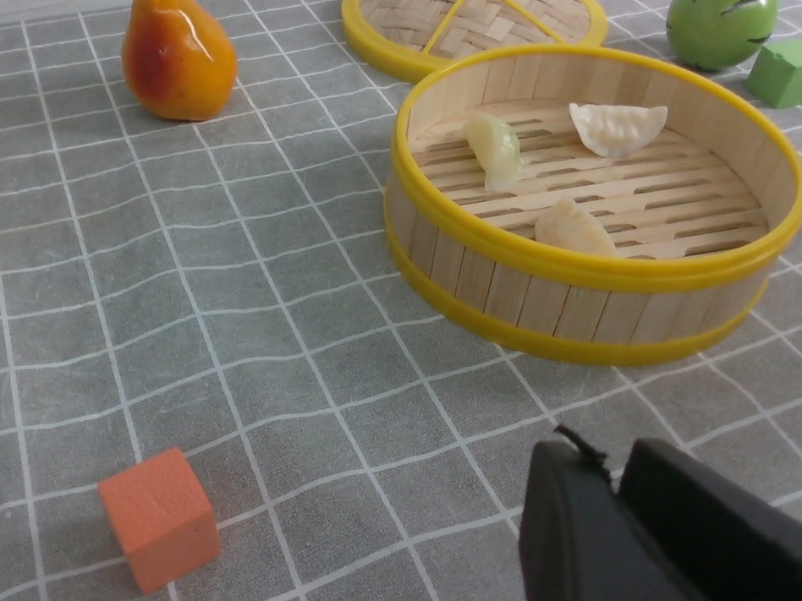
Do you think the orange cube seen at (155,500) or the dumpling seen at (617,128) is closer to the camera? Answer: the orange cube
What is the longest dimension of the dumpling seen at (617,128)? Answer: 4.9 cm
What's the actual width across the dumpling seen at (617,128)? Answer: 3.1 cm
